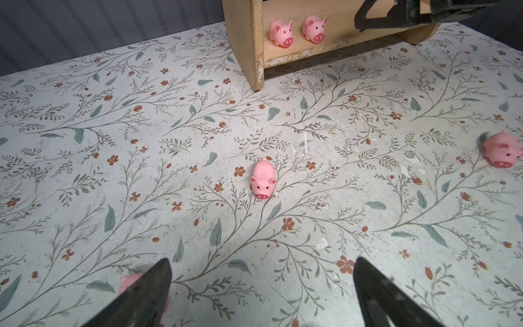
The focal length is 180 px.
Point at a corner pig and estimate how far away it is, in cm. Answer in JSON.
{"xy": [280, 30], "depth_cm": 29.0}
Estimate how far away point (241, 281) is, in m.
0.200
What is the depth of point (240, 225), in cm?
22.9
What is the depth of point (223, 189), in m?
0.254
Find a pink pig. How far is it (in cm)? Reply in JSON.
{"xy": [264, 177], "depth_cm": 23.3}
